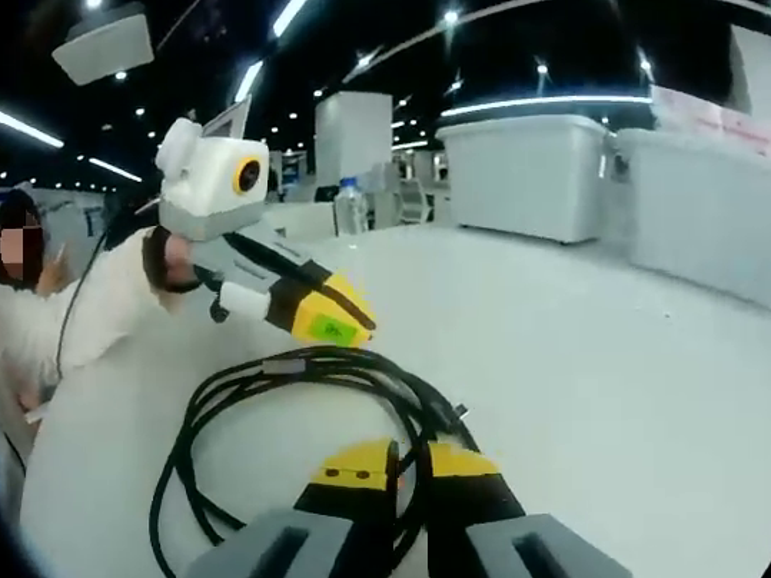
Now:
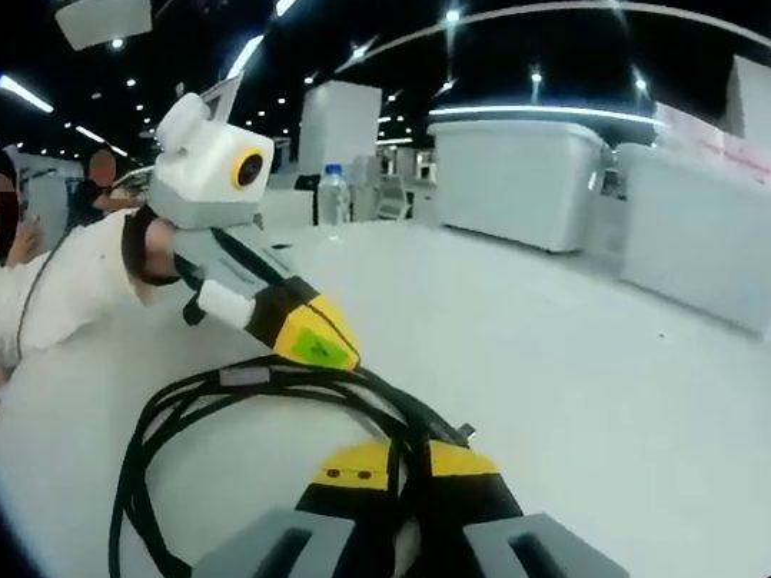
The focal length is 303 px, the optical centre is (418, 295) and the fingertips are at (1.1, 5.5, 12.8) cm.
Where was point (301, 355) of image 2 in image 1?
[315, 336]
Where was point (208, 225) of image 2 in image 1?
[219, 233]
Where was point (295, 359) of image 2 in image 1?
[313, 342]
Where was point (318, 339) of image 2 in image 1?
[330, 321]
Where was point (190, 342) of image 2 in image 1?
[220, 339]
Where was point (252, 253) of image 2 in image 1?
[263, 248]
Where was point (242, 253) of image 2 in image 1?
[254, 251]
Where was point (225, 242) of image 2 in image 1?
[237, 244]
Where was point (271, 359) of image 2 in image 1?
[303, 352]
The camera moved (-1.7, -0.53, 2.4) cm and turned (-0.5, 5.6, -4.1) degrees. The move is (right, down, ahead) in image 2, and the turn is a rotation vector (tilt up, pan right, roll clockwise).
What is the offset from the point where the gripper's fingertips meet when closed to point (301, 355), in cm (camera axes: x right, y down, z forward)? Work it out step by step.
In image 1: (315, 336)
Lens distortion: too large to triangulate
Depth by eye ≈ 15.3 cm
Right of the camera ≈ -6.4 cm
Down from the camera ≈ 3.2 cm
Offset = (right, down, depth) - fingertips = (-6.4, 3.2, 15.3) - (1.1, 5.5, 12.8) = (-7.5, -2.3, 2.5) cm
Between the fingers? no
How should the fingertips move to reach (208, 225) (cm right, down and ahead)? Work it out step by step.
In image 1: (219, 233)
Lens distortion: too large to triangulate
Depth by eye ≈ 15.2 cm
Right of the camera ≈ -13.2 cm
Down from the camera ≈ -4.4 cm
Offset = (right, down, depth) - fingertips = (-13.2, -4.4, 15.2) - (1.1, 5.5, 12.8) = (-14.3, -9.9, 2.4) cm
Between the fingers? no
